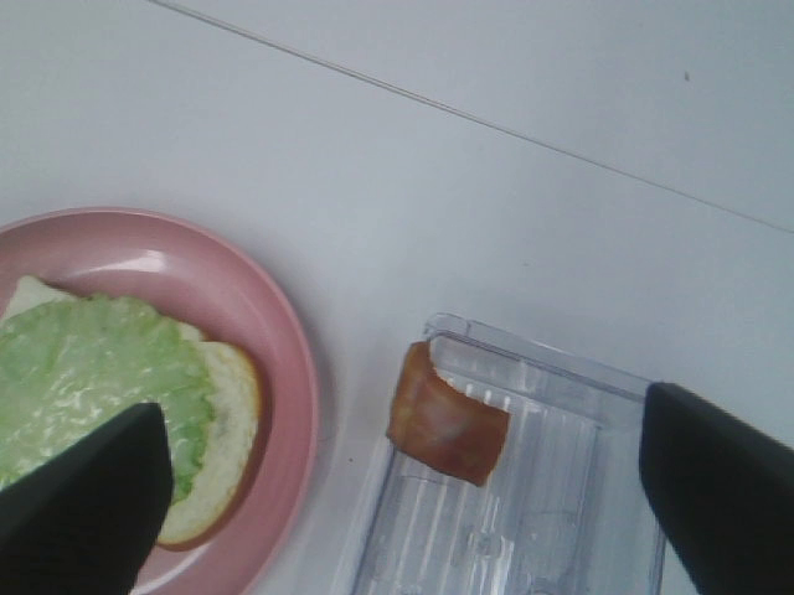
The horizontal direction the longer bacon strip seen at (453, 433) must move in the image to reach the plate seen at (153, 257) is left.
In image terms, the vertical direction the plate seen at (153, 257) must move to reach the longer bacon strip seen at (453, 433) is down.
